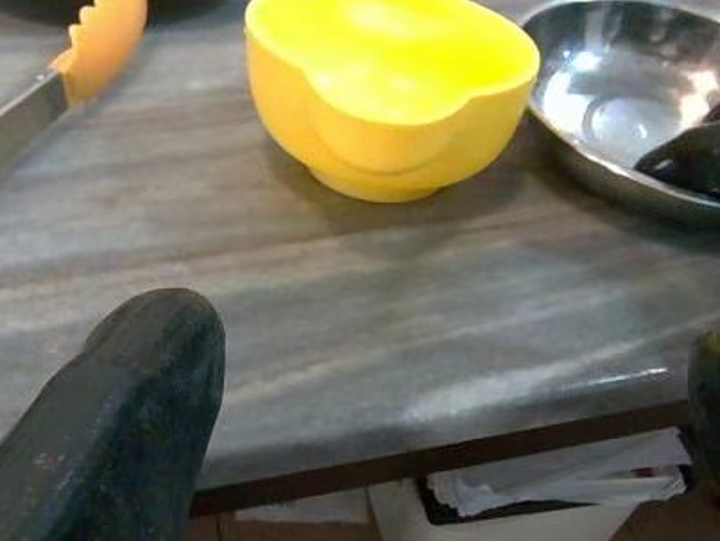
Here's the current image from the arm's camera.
Question: The spot at (681,147) from the spot at (468,15), distance, in centimetres? Leave out the unit.
Answer: 10.2

Question: Find the real distance, not the image one, between the spot at (686,203) and the spot at (20,371). Use centimetres. Leave out the unit.
Answer: 23.2

Question: camera to the yellow bowl at pixel (382,74) longer than camera to the spot at (77,319)?
Answer: Yes.

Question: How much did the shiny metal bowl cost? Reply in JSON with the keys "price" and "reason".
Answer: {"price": null, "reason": "The price can't be told from the photo."}

Question: how far between the yellow bowl at pixel (382,74) and the spot at (77,319)
Use centimetres. Leave out the unit.
Answer: 15.8

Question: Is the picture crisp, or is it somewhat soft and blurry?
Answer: The picture is somewhat soft and blurry.

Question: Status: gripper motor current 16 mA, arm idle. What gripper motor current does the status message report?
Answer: The status message reports a gripper motor current of 16 mA.

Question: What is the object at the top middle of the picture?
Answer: It is a yellow bowl with a wavy rim.

